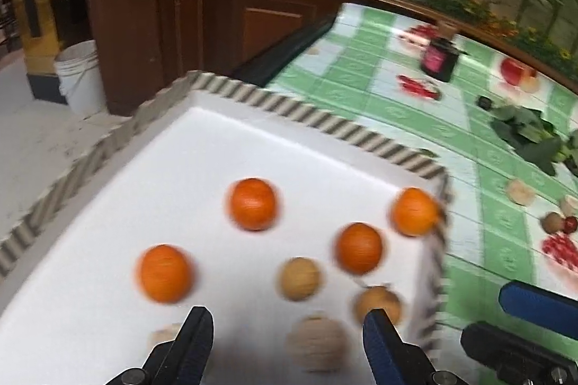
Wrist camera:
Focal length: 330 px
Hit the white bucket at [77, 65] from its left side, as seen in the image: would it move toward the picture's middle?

yes

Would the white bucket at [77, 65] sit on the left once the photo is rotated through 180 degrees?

no

